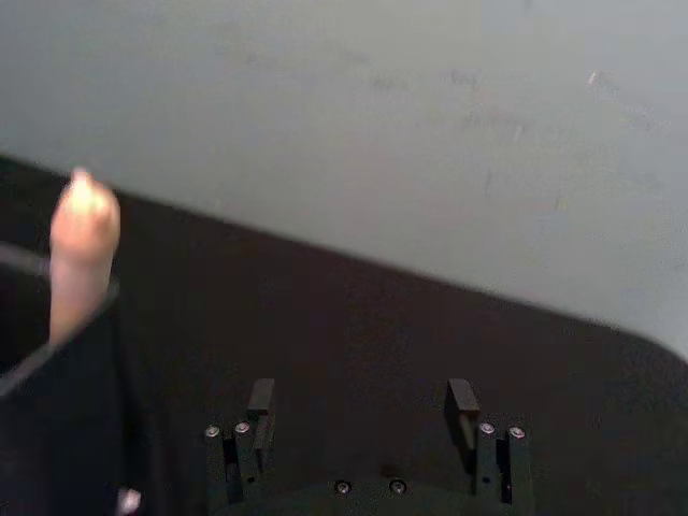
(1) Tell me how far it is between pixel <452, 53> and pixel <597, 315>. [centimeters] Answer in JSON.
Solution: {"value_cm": 29.2}
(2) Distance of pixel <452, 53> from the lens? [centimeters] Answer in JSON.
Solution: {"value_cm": 33.2}
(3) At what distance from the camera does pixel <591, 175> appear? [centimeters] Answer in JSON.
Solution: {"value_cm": 35.6}
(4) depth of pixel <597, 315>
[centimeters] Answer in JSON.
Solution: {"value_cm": 42.2}
